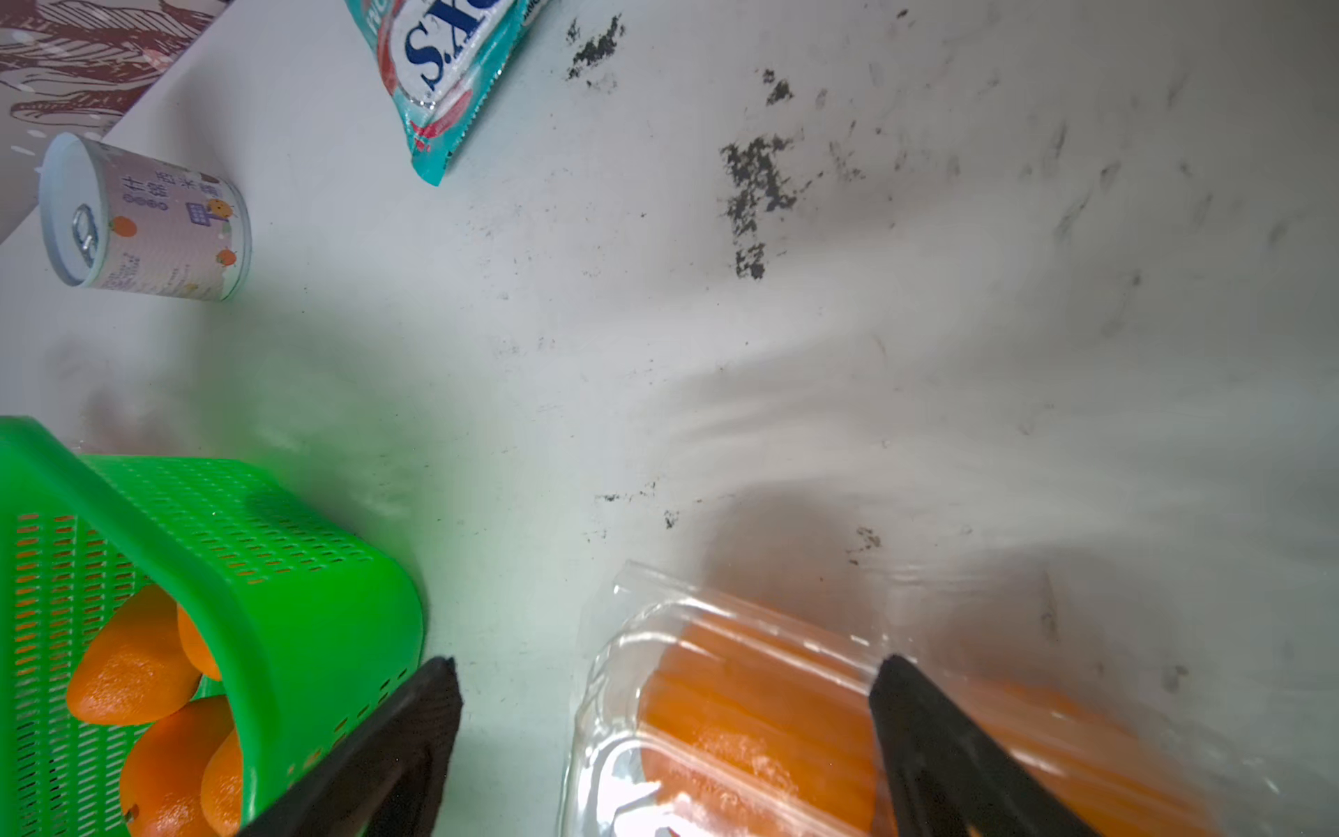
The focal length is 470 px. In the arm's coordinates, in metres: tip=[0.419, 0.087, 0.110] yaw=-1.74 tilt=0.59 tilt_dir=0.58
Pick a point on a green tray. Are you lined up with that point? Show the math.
Green tray: at (304, 608)
Spot straight below the gripper: (770, 546)
Offset right in the picture ~ -0.179 m
Offset up in the picture ~ -0.029 m
Picture right, in the arm's axes = (cos(yaw), sin(yaw)) = (cos(-1.74), sin(-1.74)) = (-0.168, -0.986)
Picture up, in the arm's axes = (-sin(yaw), cos(yaw)) = (0.986, -0.168)
Move = offset right * picture right + offset up * picture up = -0.179 * (-0.168, -0.986) + (-0.029) * (0.986, -0.168) = (0.001, 0.181) m
New position = tip + move = (0.419, 0.087) + (0.001, 0.181) = (0.420, 0.268) m
Distance to move = sqrt(0.001**2 + 0.181**2) = 0.181 m
Lined up (within 0.02 m)? 0.181 >= 0.02, so no
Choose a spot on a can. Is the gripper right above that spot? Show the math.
Can: at (146, 228)
Spot straight below the gripper: (770, 546)
Offset right in the picture ~ -0.322 m
Offset up in the picture ~ 0.136 m
Picture right, in the arm's axes = (cos(yaw), sin(yaw)) = (cos(-1.74), sin(-1.74)) = (-0.168, -0.986)
Picture up, in the arm's axes = (-sin(yaw), cos(yaw)) = (0.986, -0.168)
Move = offset right * picture right + offset up * picture up = -0.322 * (-0.168, -0.986) + 0.136 * (0.986, -0.168) = (0.188, 0.295) m
New position = tip + move = (0.419, 0.087) + (0.188, 0.295) = (0.607, 0.382) m
Distance to move = sqrt(0.188**2 + 0.295**2) = 0.350 m
Lined up (within 0.02 m)? 0.350 >= 0.02, so no
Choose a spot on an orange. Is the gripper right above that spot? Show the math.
Orange: at (137, 678)
Spot straight below the gripper: (770, 546)
Offset right in the picture ~ -0.343 m
Offset up in the picture ~ -0.097 m
Picture right, in the arm's axes = (cos(yaw), sin(yaw)) = (cos(-1.74), sin(-1.74)) = (-0.168, -0.986)
Picture up, in the arm's axes = (-sin(yaw), cos(yaw)) = (0.986, -0.168)
Move = offset right * picture right + offset up * picture up = -0.343 * (-0.168, -0.986) + (-0.097) * (0.986, -0.168) = (-0.038, 0.354) m
New position = tip + move = (0.419, 0.087) + (-0.038, 0.354) = (0.381, 0.441) m
Distance to move = sqrt((-0.038)**2 + 0.354**2) = 0.356 m
Lined up (within 0.02 m)? 0.356 >= 0.02, so no
